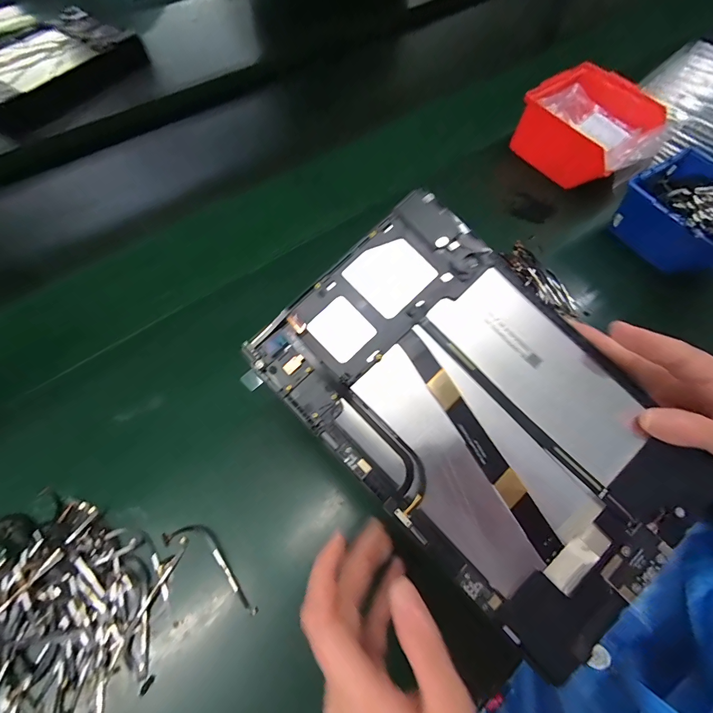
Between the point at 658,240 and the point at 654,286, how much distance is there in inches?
1.83

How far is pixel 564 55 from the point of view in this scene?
1.217 metres

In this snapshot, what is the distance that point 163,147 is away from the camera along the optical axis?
2.666 ft

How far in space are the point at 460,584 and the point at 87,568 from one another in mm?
254

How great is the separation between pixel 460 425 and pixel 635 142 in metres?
0.431

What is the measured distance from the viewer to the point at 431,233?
226mm

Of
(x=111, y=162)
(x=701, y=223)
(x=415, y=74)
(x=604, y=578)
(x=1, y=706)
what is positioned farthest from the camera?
(x=415, y=74)

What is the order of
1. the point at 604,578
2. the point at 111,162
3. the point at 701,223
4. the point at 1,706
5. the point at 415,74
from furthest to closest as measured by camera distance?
the point at 415,74 > the point at 111,162 > the point at 701,223 > the point at 1,706 > the point at 604,578

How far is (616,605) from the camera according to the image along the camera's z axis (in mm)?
186

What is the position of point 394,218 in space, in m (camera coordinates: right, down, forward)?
(0.024, -0.086, 0.226)

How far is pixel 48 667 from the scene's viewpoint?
0.766 feet

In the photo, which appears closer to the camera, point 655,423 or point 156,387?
point 655,423

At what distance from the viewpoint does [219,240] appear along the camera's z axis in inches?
19.06

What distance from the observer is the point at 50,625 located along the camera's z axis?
0.789 feet

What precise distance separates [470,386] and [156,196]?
2.886 feet

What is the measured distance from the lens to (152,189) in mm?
806

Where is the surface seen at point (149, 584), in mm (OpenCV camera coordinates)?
(-148, 163, 259)

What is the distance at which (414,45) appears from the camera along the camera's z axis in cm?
89.2

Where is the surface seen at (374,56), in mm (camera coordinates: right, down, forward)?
(47, -772, 928)

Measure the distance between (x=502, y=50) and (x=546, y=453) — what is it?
3.416ft

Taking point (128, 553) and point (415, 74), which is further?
point (415, 74)

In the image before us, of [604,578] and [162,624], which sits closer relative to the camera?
[604,578]

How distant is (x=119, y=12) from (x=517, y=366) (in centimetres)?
109.4
